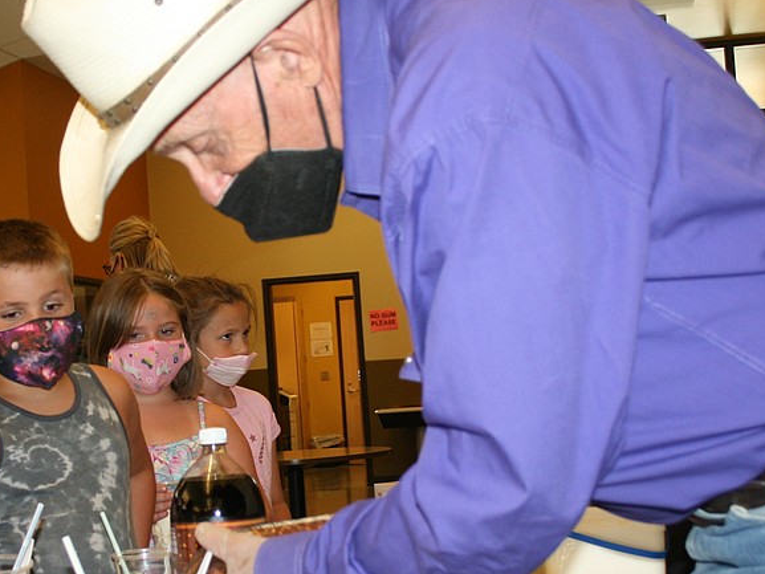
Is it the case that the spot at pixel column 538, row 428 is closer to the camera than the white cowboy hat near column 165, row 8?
yep
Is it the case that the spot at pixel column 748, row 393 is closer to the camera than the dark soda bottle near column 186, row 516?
yep
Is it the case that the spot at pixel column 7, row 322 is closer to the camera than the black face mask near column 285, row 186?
nope
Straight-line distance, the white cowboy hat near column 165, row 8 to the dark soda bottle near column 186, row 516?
My estimate is 746 mm.
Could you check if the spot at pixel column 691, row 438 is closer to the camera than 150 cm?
yep
